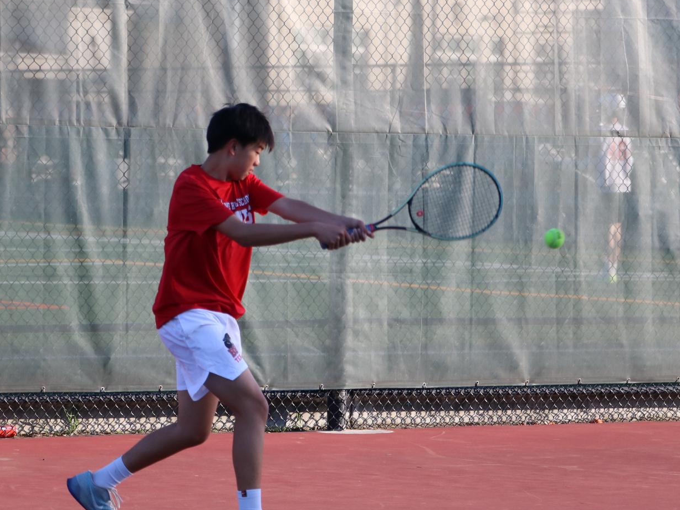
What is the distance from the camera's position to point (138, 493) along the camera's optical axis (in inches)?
507

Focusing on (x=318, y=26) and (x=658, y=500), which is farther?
(x=318, y=26)

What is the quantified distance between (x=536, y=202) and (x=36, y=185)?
3254 millimetres

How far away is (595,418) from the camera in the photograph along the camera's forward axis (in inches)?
717

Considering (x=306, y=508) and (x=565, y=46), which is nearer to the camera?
(x=306, y=508)

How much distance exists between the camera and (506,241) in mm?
17354

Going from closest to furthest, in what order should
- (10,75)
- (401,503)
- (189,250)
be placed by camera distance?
(189,250) → (401,503) → (10,75)

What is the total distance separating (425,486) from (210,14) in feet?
12.5

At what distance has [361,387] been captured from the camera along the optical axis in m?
16.8

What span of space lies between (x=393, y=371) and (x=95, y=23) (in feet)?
8.95

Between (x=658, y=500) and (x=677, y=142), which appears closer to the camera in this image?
(x=658, y=500)

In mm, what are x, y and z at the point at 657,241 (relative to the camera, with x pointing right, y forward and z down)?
(1951, 17956, -80)

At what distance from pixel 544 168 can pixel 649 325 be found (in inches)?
49.3

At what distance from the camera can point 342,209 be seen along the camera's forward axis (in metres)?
16.8

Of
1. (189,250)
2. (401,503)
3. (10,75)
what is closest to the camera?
(189,250)

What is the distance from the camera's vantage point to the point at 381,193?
1688 centimetres

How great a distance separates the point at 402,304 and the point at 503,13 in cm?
184

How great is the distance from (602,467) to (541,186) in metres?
2.99

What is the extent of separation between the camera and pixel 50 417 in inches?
645

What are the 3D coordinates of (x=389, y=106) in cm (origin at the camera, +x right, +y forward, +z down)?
(29, 1688, -86)

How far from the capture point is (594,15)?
17644 millimetres

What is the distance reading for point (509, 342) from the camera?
17.4 meters

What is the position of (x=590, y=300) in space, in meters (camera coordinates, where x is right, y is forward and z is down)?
(1.52, 17.65, 0.28)
